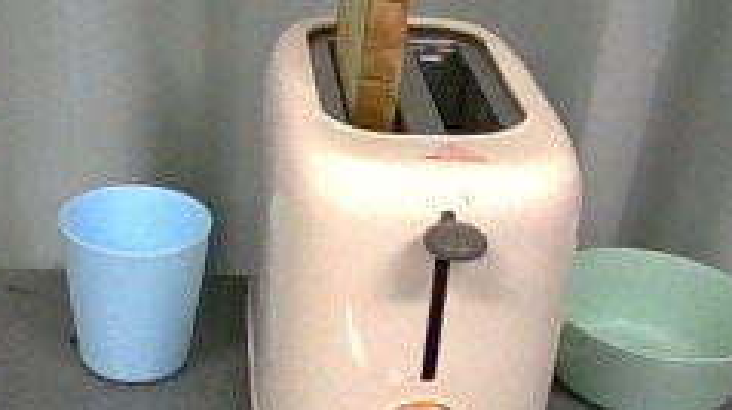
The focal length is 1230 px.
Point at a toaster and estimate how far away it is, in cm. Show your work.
Position in the image: (405, 304)
Opposite edges: (262, 244), (567, 268)
Apparent size = √((567 - 262)² + (268 - 244)²) = 306 px
Real size ≈ 12.7 cm
Depth = focal length · real size / apparent size = 1230 · 12.7 / 306 = 51.0 cm
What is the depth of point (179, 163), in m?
0.739
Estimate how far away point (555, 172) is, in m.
0.485
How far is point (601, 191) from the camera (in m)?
0.724
